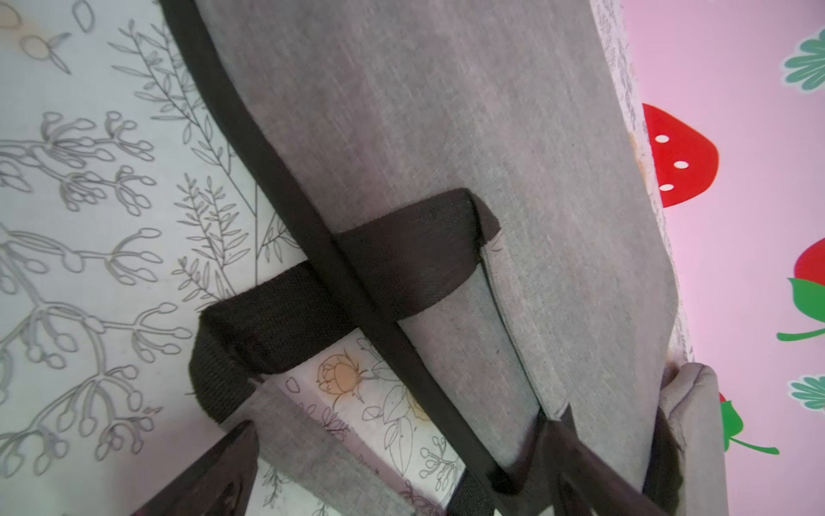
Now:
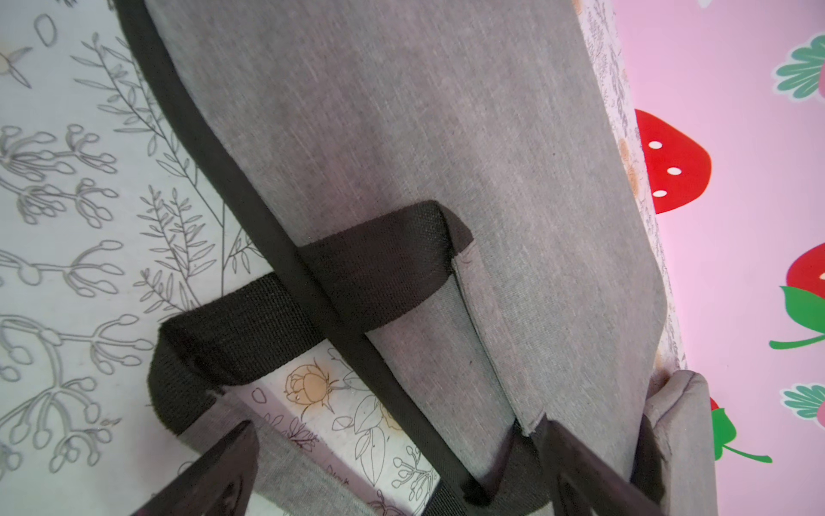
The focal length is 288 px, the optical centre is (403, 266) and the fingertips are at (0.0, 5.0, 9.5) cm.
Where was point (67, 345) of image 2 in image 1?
[110, 333]
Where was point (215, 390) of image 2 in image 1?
[255, 378]
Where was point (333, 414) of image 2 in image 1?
[363, 404]
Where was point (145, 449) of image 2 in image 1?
[187, 438]
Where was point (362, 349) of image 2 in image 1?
[394, 338]
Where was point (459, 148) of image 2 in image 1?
[487, 137]
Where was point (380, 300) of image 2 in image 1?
[412, 288]
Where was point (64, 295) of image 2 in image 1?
[106, 282]
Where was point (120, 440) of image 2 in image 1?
[162, 429]
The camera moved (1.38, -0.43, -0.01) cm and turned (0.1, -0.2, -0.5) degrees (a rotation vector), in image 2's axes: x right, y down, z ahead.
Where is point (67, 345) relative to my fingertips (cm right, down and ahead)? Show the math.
In image 1: (110, 333)
Lens distortion: small
Corrected for the turn = (110, 333) rotated by (-0.1, 0.2, 0.5) degrees = (111, 331)
Parallax in x = 111 - 67 = 44 px
Pixels from centre = 111 - 403 = -292 px
Depth = (focal length * move right - pixels from centre * move ahead) / parallax = (288 * 1.38 - (-292) * (-0.01)) / 44 = (397.44 - 2.92) / 44 = 394.52 / 44 = 9.0 cm
Right of the camera ~ -10.6 cm
Down from the camera ~ 2.3 cm
From the fingertips = (right, down, depth) - fingertips = (-10.6, 2.3, 9.0) - (0.0, 5.0, 9.5) = (-10.6, -2.7, -0.5) cm
Between the fingers? no
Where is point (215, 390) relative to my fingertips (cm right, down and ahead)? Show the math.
In image 1: (255, 378)
Lens distortion: small
Corrected for the turn = (255, 378) rotated by (-0.1, 0.2, 0.5) degrees = (255, 377)
Parallax in x = 255 - 215 = 40 px
Pixels from centre = 255 - 403 = -148 px
Depth = (focal length * move right - pixels from centre * move ahead) / parallax = (288 * 1.38 - (-148) * (-0.01)) / 40 = (397.44 - 1.48) / 40 = 395.96 / 40 = 9.9 cm
Right of the camera ~ -6.4 cm
Down from the camera ~ 4.0 cm
From the fingertips = (right, down, depth) - fingertips = (-6.4, 4.0, 9.9) - (0.0, 5.0, 9.5) = (-6.4, -1.0, 0.4) cm
Between the fingers? no
